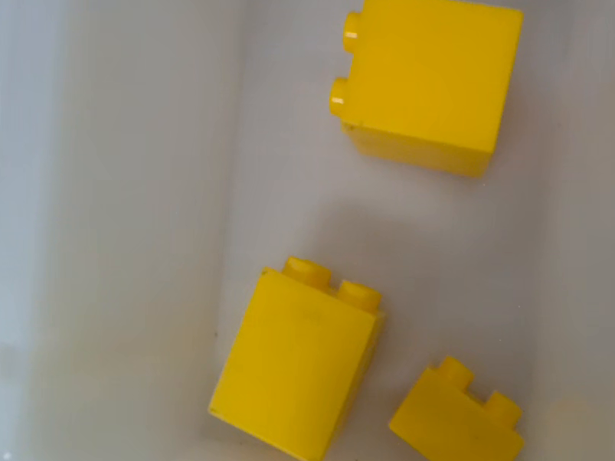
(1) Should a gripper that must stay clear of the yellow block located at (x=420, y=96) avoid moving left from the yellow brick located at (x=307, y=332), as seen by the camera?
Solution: No.
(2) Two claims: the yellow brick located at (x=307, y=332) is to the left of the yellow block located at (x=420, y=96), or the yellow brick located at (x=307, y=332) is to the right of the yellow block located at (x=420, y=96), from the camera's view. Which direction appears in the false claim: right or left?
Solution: Right.
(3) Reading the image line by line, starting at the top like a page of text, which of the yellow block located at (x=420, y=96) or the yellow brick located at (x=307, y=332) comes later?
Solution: The yellow brick.
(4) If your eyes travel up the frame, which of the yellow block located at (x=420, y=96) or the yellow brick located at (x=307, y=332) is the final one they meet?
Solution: The yellow block.
